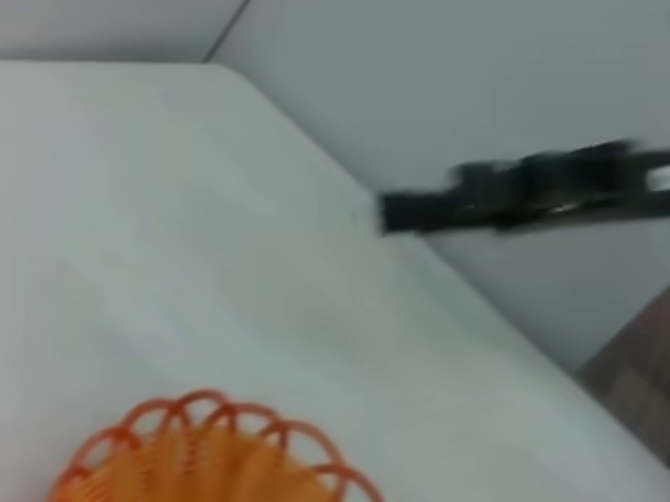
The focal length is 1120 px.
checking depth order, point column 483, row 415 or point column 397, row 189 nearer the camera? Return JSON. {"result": "point column 483, row 415"}
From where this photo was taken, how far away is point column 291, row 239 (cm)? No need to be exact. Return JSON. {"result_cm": 71}
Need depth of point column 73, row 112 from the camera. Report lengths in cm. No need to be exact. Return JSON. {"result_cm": 65}
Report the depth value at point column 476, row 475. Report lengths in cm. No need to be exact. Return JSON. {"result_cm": 63}
